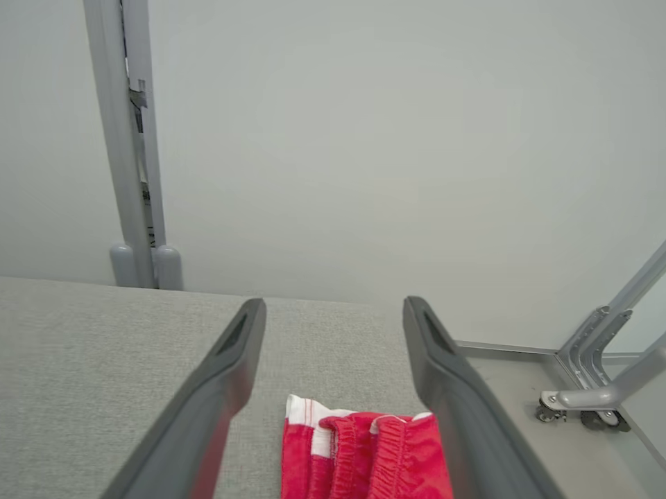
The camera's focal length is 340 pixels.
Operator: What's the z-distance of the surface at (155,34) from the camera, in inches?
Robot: Estimated at 17.3 in.
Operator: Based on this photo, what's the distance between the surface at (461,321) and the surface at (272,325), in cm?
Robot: I get 58.3 cm.
